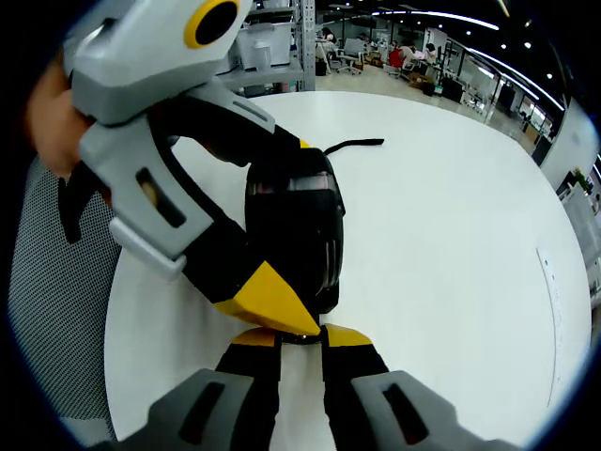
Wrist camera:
Operator: Relative to the camera, is the tape measure near (291, 226) farther off than the surface at (441, 194)?
Robot: No
Operator: At what distance from the camera does the surface at (322, 78) appear?
Robot: Around 9.0ft
Operator: Which is closer to where the photo was taken from, the surface at (323, 86) or the surface at (388, 296)?
Robot: The surface at (388, 296)
Operator: What depth would a depth sensor at the camera report for the surface at (323, 77)?
Robot: Around 9.2ft
